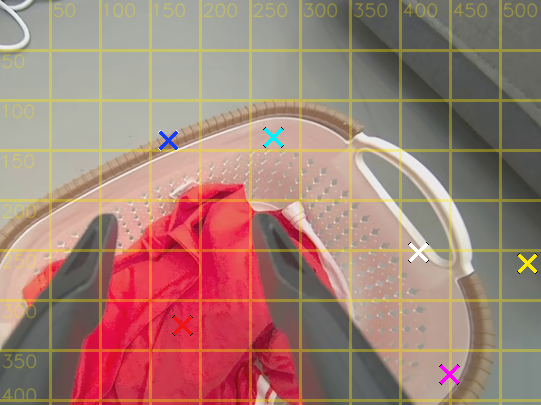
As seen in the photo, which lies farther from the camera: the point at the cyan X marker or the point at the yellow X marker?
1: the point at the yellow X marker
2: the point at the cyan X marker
1: the point at the yellow X marker
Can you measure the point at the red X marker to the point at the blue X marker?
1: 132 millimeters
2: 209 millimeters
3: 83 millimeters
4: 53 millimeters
1: 132 millimeters
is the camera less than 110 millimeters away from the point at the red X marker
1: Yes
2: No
2: No
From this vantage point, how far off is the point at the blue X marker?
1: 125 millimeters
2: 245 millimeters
2: 245 millimeters
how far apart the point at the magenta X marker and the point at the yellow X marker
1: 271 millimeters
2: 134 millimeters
1: 271 millimeters
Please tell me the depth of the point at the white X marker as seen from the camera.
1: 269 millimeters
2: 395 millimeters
1: 269 millimeters
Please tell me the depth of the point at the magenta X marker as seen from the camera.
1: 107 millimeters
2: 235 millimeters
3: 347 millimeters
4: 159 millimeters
2: 235 millimeters
